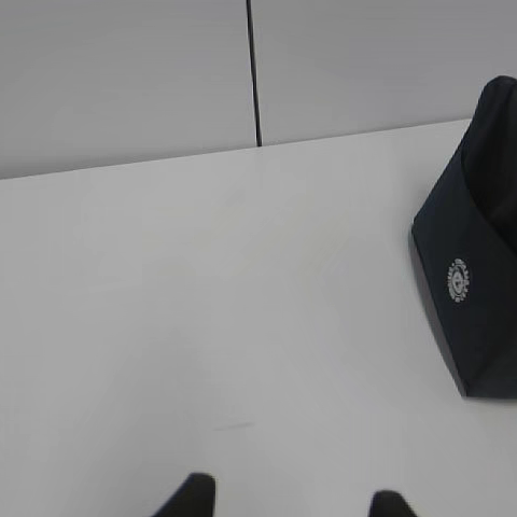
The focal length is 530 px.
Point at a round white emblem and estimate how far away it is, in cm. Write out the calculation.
Location: (458, 274)
Edges: (458, 259), (458, 302)
Size in the image = 302 - 259 = 43 px
Real size ≈ 3.5 cm
Distance from the camera = focal length × real size / size in the image = 530 × 3.5 / 43 = 43.1 cm
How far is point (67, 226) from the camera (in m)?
0.61
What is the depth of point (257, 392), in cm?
42.5
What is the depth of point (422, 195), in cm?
62.2
